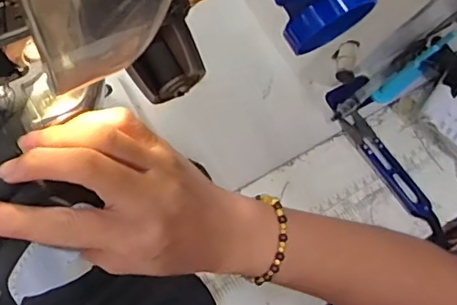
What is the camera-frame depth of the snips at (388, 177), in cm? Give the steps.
Edges: (338, 111), (447, 248)
Real size parallel to the image plane ≈ 16.0 cm
Size in pixels = √((447 − 338)² + (248 − 111)²) = 175 px
Focal length ≈ 520 px
Depth = focal length × real size ÷ size in pixels = 520 × 16.0 ÷ 175 = 47.5 cm
